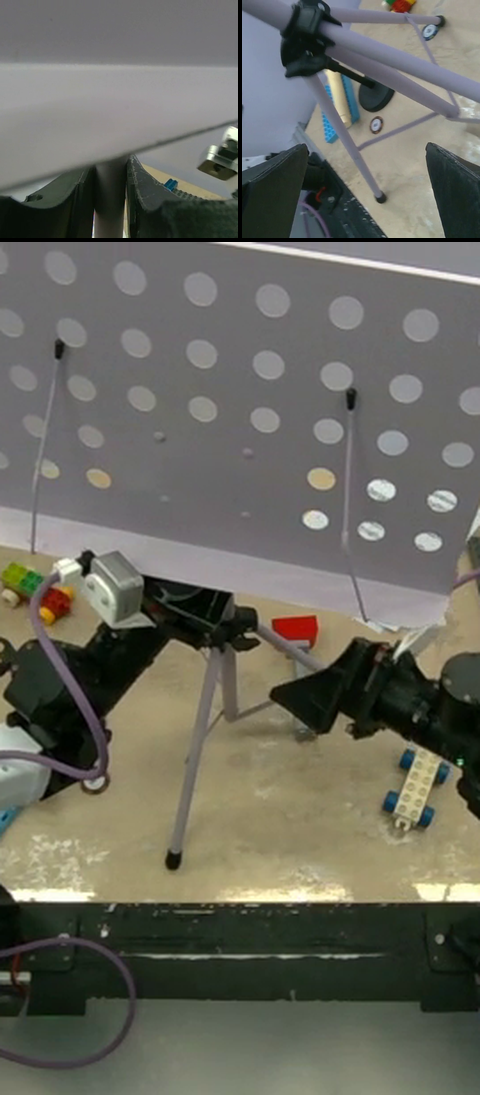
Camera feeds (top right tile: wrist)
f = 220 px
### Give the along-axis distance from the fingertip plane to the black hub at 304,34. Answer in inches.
Approximately 3 in.

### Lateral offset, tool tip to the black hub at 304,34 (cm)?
4 cm to the left.

